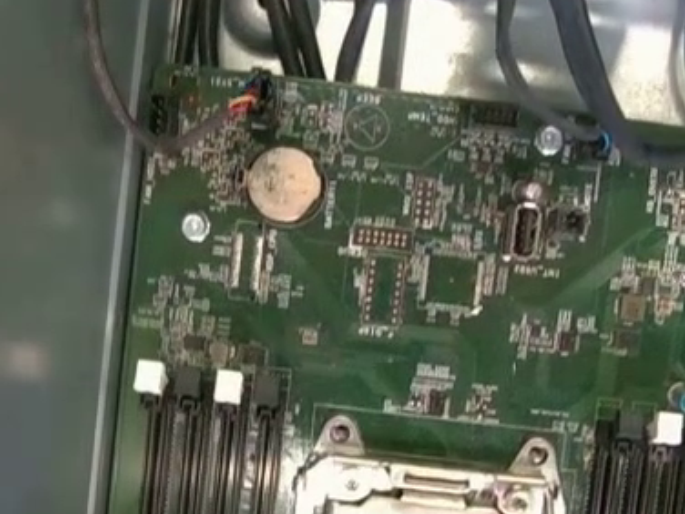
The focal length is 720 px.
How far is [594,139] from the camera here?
19.9 cm

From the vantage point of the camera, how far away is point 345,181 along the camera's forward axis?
0.670 ft

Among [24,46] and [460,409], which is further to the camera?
[460,409]

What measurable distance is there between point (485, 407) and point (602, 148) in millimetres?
80

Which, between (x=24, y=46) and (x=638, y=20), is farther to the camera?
(x=638, y=20)

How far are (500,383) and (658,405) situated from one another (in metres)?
0.046

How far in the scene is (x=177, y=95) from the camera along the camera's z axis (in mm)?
207

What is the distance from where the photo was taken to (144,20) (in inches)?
7.89

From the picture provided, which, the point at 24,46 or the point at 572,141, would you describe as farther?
the point at 572,141

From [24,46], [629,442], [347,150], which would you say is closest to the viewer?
[24,46]

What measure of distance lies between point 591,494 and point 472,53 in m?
0.133

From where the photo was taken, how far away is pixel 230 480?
0.203 m

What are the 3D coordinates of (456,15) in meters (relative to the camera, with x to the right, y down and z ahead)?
(0.034, -0.072, 0.217)

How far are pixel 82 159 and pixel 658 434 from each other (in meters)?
0.159

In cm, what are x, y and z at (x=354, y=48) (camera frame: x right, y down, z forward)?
(0.4, -6.1, 21.5)

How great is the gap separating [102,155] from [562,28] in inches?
4.49

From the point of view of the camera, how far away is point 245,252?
206 millimetres

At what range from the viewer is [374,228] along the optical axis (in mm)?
203

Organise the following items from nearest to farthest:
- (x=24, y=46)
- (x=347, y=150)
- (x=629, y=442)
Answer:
(x=24, y=46)
(x=629, y=442)
(x=347, y=150)

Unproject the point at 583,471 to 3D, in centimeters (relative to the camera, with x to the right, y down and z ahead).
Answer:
(6.9, 6.1, 19.9)

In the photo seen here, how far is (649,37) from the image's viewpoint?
21.2cm

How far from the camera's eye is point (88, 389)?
194 mm
